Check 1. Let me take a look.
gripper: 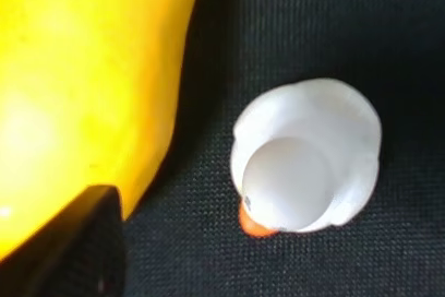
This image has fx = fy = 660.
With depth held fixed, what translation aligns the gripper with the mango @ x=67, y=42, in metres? left 0.056 metres, up 0.016 metres
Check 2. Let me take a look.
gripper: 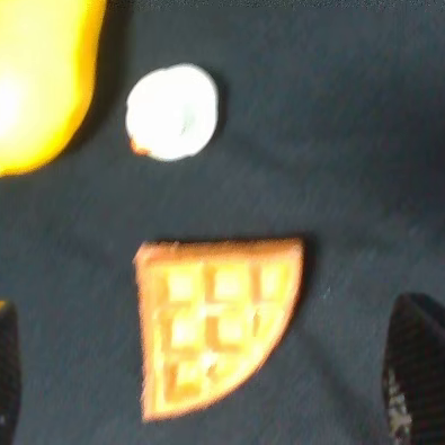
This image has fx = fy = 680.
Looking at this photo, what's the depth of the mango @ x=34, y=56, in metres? 0.318 metres
